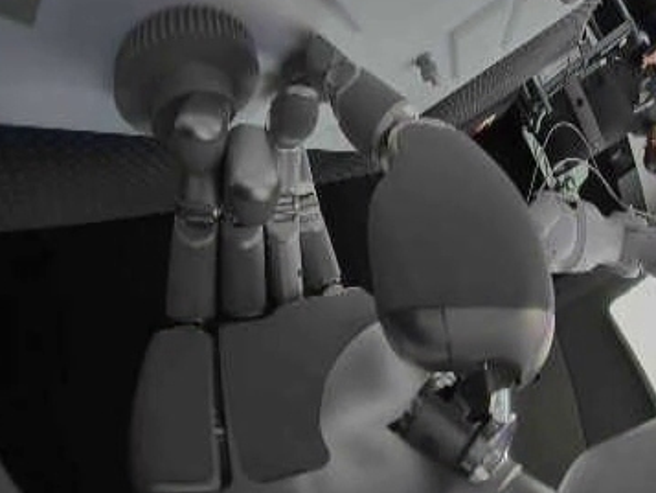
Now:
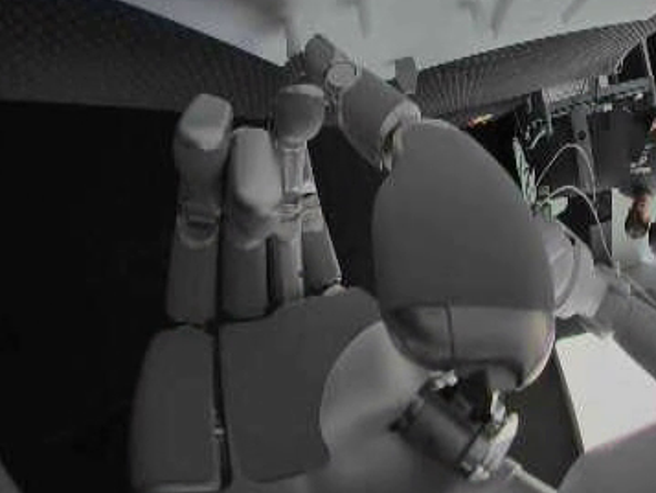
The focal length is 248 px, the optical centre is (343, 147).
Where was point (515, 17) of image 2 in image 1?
[467, 67]
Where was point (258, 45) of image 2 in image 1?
[311, 144]
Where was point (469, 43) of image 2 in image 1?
[443, 90]
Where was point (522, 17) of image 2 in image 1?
[473, 64]
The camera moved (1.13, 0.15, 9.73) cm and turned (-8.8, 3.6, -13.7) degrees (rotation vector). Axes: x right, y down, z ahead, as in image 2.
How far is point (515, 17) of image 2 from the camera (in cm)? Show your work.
Match in image 1: (467, 67)
Lens distortion: too large to triangulate
Depth by eye: about 14.7 cm
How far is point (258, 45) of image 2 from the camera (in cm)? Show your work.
Match in image 1: (311, 144)
Lens distortion: too large to triangulate
Depth by eye: about 14.3 cm
